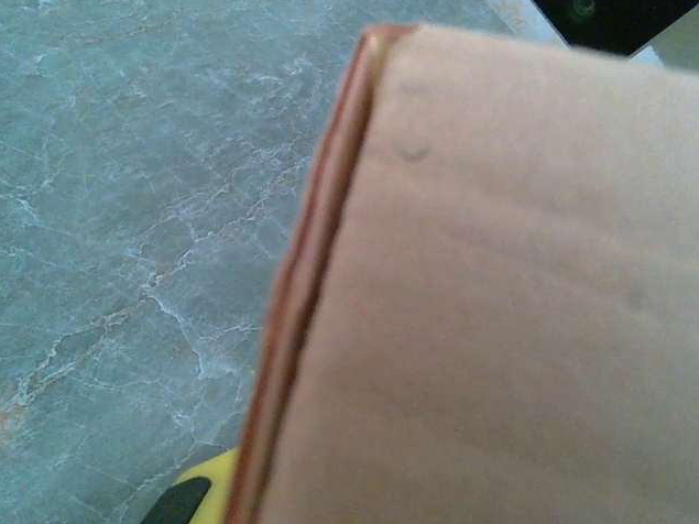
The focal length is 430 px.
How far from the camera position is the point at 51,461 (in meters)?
0.133

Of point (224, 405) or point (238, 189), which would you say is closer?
point (224, 405)

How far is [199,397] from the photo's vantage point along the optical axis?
0.531 feet

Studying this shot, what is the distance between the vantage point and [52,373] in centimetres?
14.4

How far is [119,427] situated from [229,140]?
0.149m

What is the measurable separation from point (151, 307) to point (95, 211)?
48mm

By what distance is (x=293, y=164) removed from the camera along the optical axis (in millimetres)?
243

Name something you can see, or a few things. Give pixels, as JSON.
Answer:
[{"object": "paper box", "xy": [492, 306]}]

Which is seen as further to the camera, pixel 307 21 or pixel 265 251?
pixel 307 21

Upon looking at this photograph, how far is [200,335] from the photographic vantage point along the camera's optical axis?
0.173m

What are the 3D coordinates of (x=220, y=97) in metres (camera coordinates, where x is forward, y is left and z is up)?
(0.242, 0.073, 0.093)

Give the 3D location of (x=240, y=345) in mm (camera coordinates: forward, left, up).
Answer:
(179, 45, -34)

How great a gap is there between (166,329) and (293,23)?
0.246 metres

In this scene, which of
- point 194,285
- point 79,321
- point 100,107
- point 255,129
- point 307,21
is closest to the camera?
point 79,321

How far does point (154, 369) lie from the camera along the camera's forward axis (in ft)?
0.523

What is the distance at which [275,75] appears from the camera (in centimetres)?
27.3

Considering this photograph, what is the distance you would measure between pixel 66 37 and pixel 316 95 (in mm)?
138

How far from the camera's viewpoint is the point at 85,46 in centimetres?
21.6
